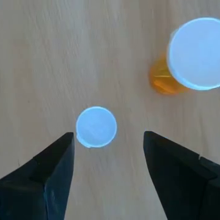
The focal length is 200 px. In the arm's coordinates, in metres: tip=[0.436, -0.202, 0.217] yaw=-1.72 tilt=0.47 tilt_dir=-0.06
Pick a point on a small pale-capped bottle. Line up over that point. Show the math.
Small pale-capped bottle: at (96, 127)
Going straight down, the gripper lands at: (107, 141)
Gap right in the image ≈ -0.007 m
Gap up in the image ≈ 0.008 m
Image right, in the arm's axes = (cos(yaw), sin(yaw)) = (cos(-1.72), sin(-1.72)) = (-0.149, -0.989)
Image up, in the arm's axes = (-sin(yaw), cos(yaw)) = (0.989, -0.149)
Move = gap right × image right + gap up × image up = -0.007 × (-0.149, -0.989) + 0.008 × (0.989, -0.149) = (0.009, 0.006) m
Target = tip + move = (0.436, -0.202) + (0.009, 0.006) = (0.445, -0.196) m
Length of the move = √(0.009² + 0.006²) = 0.011 m
Lined up before moving (within 0.02 m)? 0.011 < 0.02, so yes
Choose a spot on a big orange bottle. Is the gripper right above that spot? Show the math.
Big orange bottle: at (204, 56)
Going straight down, the gripper lands at: (107, 141)
Gap right in the image ≈ 0.057 m
Gap up in the image ≈ 0.049 m
Image right, in the arm's axes = (cos(yaw), sin(yaw)) = (cos(-1.72), sin(-1.72)) = (-0.149, -0.989)
Image up, in the arm's axes = (-sin(yaw), cos(yaw)) = (0.989, -0.149)
Move = gap right × image right + gap up × image up = 0.057 × (-0.149, -0.989) + 0.049 × (0.989, -0.149) = (0.040, -0.064) m
Target = tip + move = (0.436, -0.202) + (0.040, -0.064) = (0.476, -0.266) m
Length of the move = √(0.040² + (-0.064)²) = 0.075 m
Lined up (within 0.02 m)? 0.075 ≥ 0.02, so no
